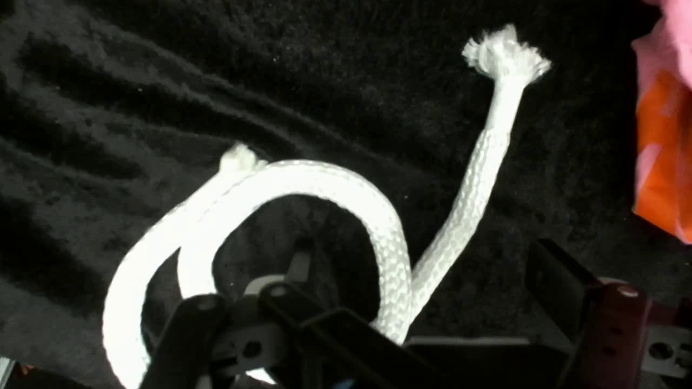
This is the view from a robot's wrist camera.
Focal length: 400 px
The point at (61, 363) sits deeper in the scene than the point at (263, 288), by five centimetres.
The straight-line distance between the point at (61, 363) and the point at (431, 265) is sixteen centimetres.
Measured from the camera, the point at (496, 49) is sixteen centimetres away.
